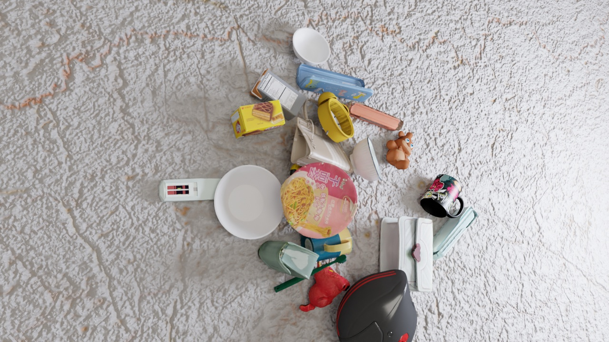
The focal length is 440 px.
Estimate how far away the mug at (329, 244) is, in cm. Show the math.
Opposite edges: (300, 245), (351, 236)
Real size ≈ 12.6 cm
Size in the image = √((351 − 300)² + (245 − 236)²) = 52 px
Depth = focal length × real size ÷ size in the image = 440 × 12.6 ÷ 52 = 106.6 cm
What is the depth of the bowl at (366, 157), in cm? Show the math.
Opposite edges: (360, 141), (372, 181)
Real size ≈ 11.3 cm
Size in the image = √((372 − 360)² + (181 − 141)²) = 42 px
Depth = focal length × real size ÷ size in the image = 440 × 11.3 ÷ 42 = 118.4 cm
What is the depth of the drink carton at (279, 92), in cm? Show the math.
Opposite edges: (257, 80), (299, 110)
Real size ≈ 13.0 cm
Size in the image = √((299 − 257)² + (110 − 80)²) = 52 px
Depth = focal length × real size ÷ size in the image = 440 × 13.0 ÷ 52 = 110.0 cm
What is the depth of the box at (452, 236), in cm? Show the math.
Opposite edges: (472, 208), (433, 256)
Real size ≈ 18.0 cm
Size in the image = √((472 − 433)² + (256 − 208)²) = 62 px
Depth = focal length × real size ÷ size in the image = 440 × 18.0 ÷ 62 = 127.7 cm
